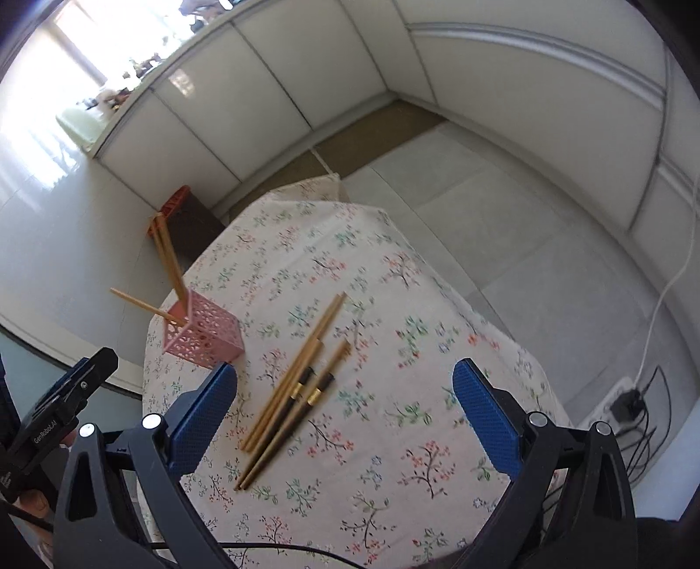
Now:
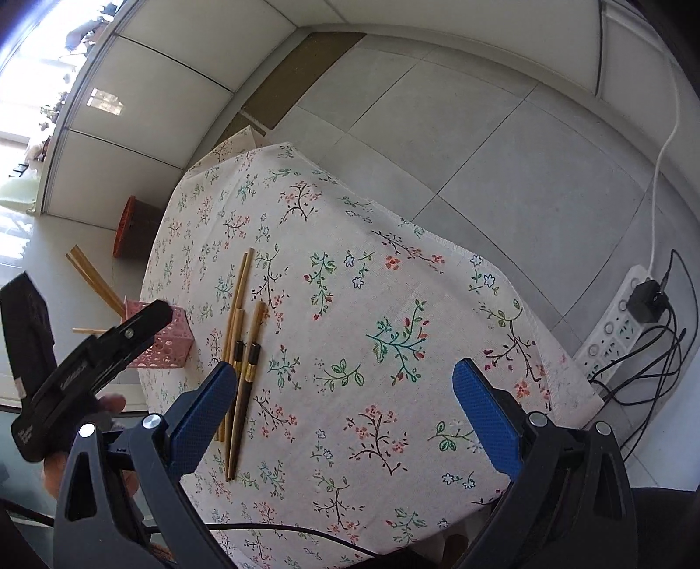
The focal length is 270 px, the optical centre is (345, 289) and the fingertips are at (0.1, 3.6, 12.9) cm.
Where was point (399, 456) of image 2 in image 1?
[444, 482]
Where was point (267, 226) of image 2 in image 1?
[365, 279]
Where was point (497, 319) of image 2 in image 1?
[529, 393]
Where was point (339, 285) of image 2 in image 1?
[428, 346]
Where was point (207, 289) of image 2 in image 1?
[277, 311]
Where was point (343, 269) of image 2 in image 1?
[433, 335]
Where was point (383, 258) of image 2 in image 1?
[467, 335]
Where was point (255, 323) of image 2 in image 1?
[335, 357]
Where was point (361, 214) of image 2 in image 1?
[449, 297]
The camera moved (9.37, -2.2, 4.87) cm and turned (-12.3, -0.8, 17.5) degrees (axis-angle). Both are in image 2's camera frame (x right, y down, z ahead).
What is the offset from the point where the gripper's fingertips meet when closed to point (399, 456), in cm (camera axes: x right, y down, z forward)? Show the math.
Same point in image 1: (444, 482)
Lens distortion: too large to triangulate
Depth by eye ≈ 16.0 cm
Right of the camera ≈ 3.8 cm
Down from the camera ≈ 11.7 cm
From the fingertips = (right, down, depth) - fingertips = (3.8, 11.7, 16.0) - (0.1, 3.6, 12.9) = (3.7, 8.1, 3.1) cm
Between the fingers? no
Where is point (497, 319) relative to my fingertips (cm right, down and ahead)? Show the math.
Same point in image 1: (529, 393)
Lens distortion: too large to triangulate
Depth by eye ≈ 15.7 cm
Right of the camera ≈ 10.0 cm
Down from the camera ≈ 2.0 cm
From the fingertips = (right, down, depth) - fingertips = (10.0, 2.0, 15.7) - (0.1, 3.6, 12.9) = (9.9, -1.6, 2.8) cm
Between the fingers? no
